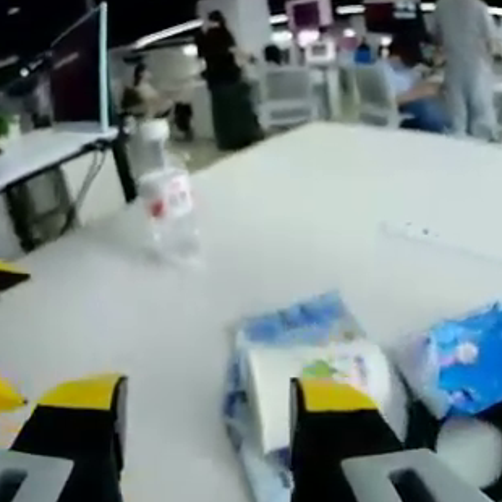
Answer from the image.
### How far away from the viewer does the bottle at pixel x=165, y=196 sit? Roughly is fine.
Its depth is about 0.40m.

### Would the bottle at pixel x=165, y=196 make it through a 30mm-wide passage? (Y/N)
N

